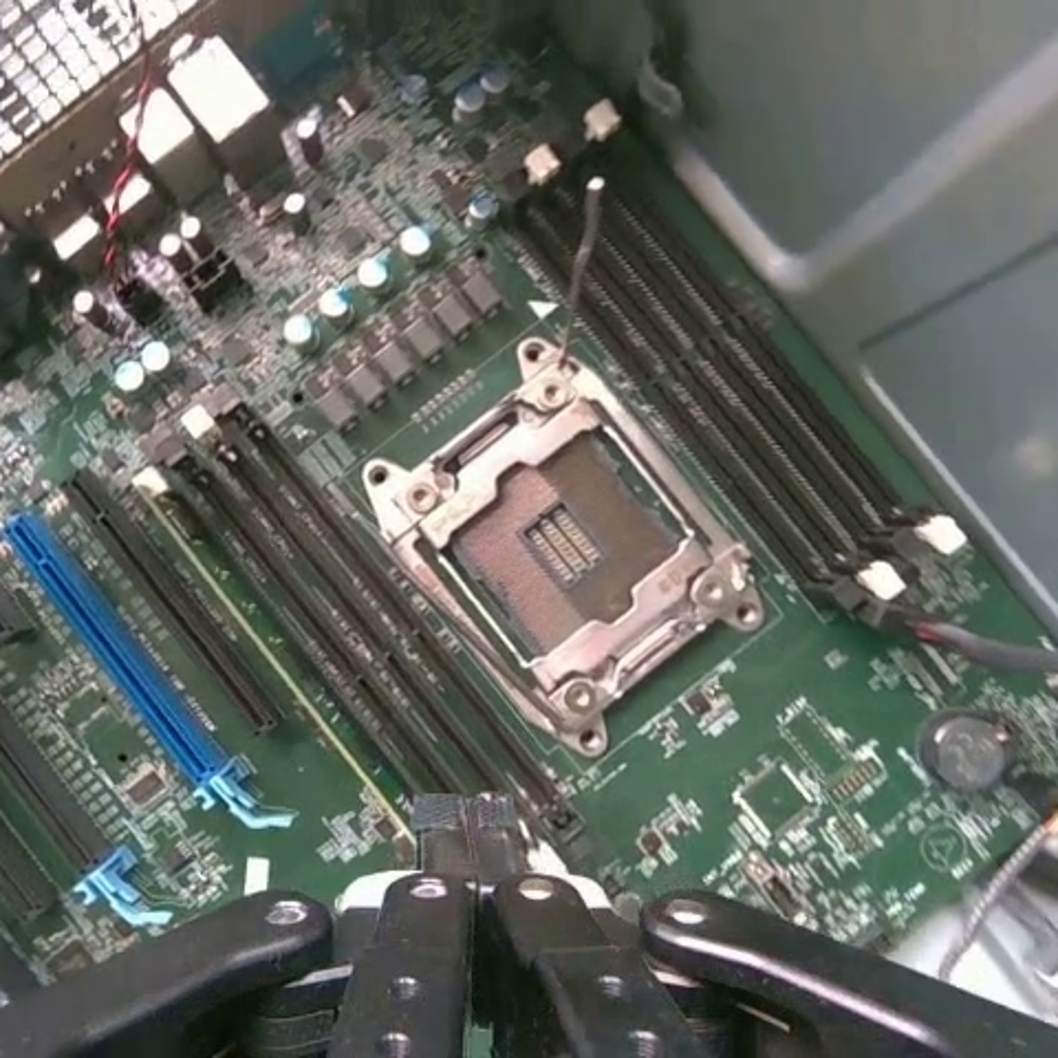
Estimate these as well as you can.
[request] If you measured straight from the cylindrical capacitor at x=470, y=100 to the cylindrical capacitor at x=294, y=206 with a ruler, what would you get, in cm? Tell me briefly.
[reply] Close to 5.9 centimeters.
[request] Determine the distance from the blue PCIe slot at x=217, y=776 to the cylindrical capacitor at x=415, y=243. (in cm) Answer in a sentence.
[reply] The distance is about 15.5 centimeters.
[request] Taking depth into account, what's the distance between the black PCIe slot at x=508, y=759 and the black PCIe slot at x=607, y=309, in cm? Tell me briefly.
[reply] About 12.8 centimeters apart.
